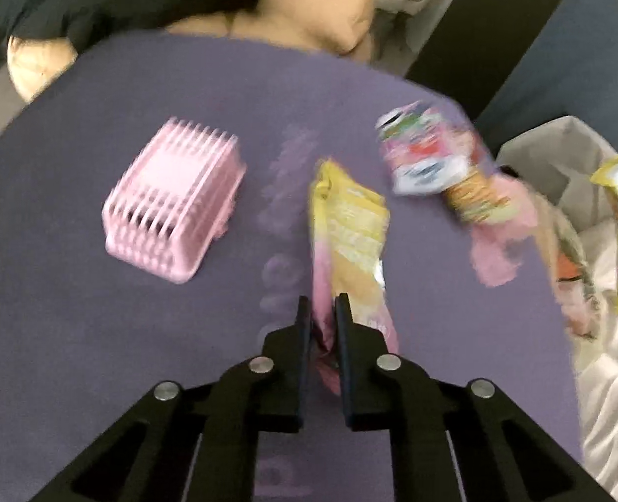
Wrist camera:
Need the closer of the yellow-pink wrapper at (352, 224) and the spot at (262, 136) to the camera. The yellow-pink wrapper at (352, 224).
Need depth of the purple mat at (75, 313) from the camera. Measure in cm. 11.8 cm.
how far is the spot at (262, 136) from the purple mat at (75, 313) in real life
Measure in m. 0.179 m.
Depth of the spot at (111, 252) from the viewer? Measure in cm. 14.1 cm.
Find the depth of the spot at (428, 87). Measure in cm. 68.6 cm.
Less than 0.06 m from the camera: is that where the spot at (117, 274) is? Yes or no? No.
